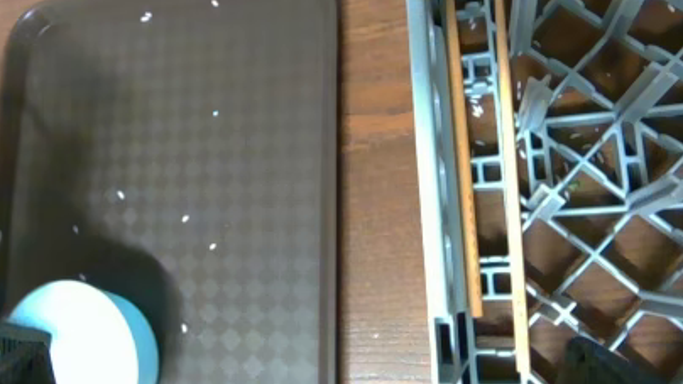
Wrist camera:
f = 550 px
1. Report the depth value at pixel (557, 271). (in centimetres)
~33.5 cm
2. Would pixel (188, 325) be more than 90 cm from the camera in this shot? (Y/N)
N
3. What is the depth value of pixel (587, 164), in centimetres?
~32.0 cm
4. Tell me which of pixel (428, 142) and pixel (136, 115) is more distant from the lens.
pixel (136, 115)
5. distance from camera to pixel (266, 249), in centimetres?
~38.3 cm
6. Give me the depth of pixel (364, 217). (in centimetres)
~37.2 cm
